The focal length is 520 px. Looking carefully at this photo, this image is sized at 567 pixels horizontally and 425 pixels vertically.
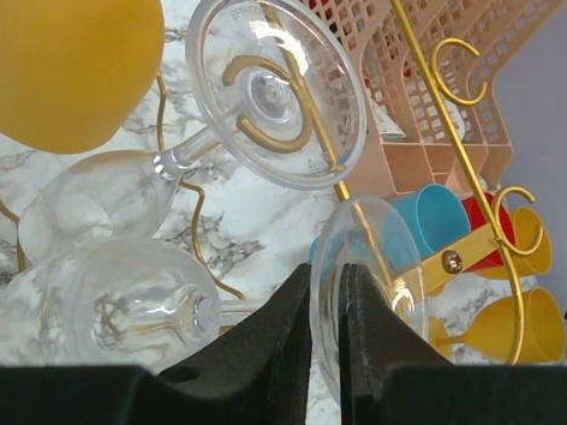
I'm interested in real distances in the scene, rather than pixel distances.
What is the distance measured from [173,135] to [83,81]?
0.29 m

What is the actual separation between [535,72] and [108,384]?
0.99m

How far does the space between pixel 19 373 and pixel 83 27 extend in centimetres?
23.1

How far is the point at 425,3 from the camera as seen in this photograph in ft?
2.03

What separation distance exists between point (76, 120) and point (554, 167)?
2.780 feet

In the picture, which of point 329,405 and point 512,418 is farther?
point 329,405

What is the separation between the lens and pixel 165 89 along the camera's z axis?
1.793 ft

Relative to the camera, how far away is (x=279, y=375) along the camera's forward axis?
0.09 metres

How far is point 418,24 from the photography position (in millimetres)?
633

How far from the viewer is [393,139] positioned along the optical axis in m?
0.64

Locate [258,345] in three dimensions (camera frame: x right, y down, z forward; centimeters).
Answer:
(-0.4, 2.2, 8.7)

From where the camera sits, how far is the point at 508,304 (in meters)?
0.57

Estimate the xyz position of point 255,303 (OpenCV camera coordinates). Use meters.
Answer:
(-0.027, 0.092, 0.536)

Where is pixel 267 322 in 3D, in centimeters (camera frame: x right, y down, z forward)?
(-0.3, 2.1, 9.9)

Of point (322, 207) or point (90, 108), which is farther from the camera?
point (322, 207)

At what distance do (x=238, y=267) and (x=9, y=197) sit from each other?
0.685ft

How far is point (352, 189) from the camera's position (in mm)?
636

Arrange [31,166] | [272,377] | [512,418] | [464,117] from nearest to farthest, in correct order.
1. [512,418]
2. [272,377]
3. [31,166]
4. [464,117]

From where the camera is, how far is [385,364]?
7.7 cm

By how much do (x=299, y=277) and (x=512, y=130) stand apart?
92.1cm

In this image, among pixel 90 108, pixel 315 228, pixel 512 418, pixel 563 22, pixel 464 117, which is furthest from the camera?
pixel 563 22

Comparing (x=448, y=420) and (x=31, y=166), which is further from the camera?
(x=31, y=166)

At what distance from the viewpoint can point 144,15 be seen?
0.25m
